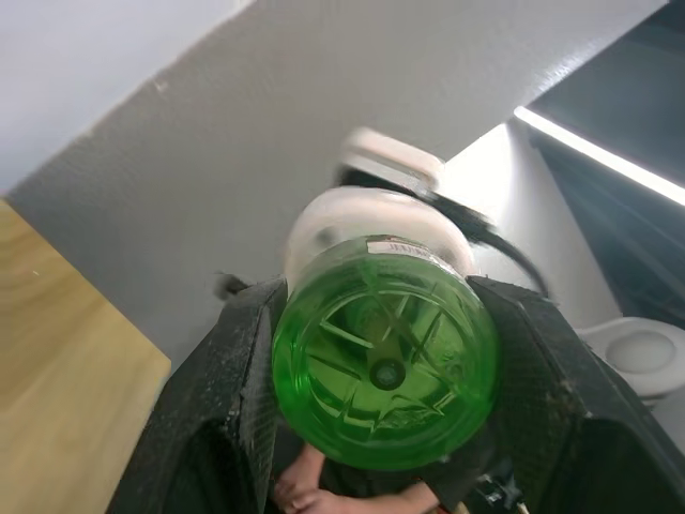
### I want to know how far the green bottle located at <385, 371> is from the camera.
About 3.2 inches

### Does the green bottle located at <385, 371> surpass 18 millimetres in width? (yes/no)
Yes

